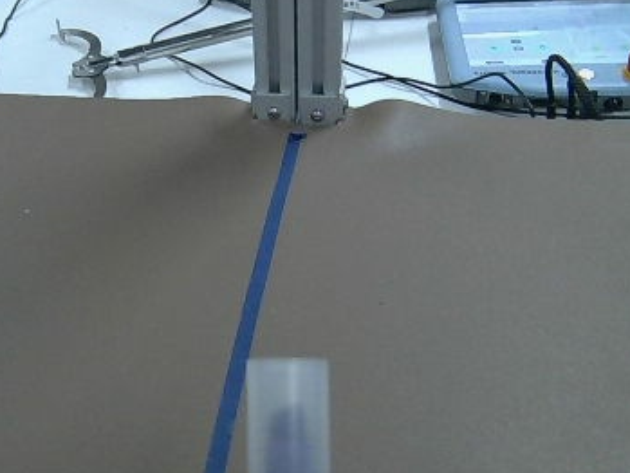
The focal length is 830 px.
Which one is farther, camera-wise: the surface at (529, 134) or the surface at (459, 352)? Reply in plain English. Between the surface at (529, 134) and the surface at (459, 352), the greater distance from the camera belongs to the surface at (529, 134).
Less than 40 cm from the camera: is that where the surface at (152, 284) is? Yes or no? no
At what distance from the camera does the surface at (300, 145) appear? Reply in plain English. In camera coordinates, the surface at (300, 145) has a depth of 63.5 cm.
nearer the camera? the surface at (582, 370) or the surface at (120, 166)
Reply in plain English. Measured from the camera, the closer of the surface at (582, 370) and the surface at (120, 166) is the surface at (582, 370).
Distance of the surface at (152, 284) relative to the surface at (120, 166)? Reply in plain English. The real-world distance between the surface at (120, 166) and the surface at (152, 284) is approximately 14.3 cm.
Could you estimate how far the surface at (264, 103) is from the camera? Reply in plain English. The camera sees the surface at (264, 103) at a depth of 63.7 cm.
